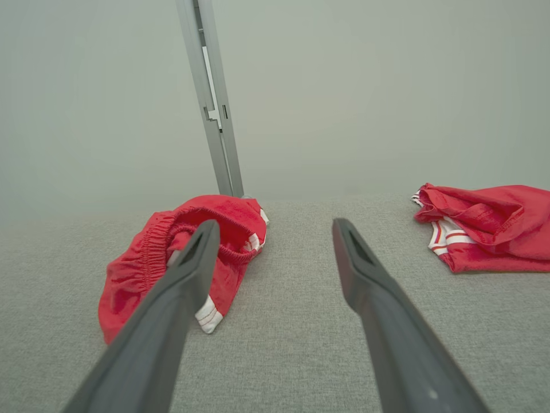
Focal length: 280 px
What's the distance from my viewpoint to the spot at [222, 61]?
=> About 27 inches.
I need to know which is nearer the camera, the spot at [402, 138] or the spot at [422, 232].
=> The spot at [422, 232].
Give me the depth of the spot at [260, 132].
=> About 30 inches.
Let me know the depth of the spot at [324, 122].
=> About 29 inches.
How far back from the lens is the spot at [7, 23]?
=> About 26 inches.
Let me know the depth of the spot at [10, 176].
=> About 33 inches.
